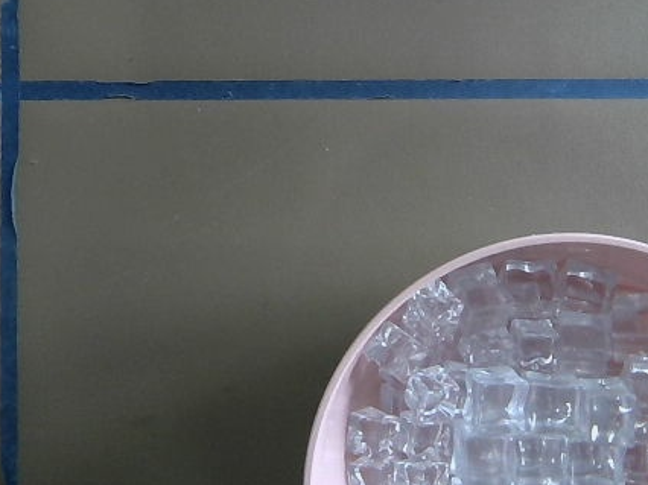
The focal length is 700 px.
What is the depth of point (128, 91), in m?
0.364
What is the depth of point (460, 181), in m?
0.361
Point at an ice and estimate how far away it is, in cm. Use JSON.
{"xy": [536, 338], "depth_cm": 31.1}
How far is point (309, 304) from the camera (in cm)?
36.4
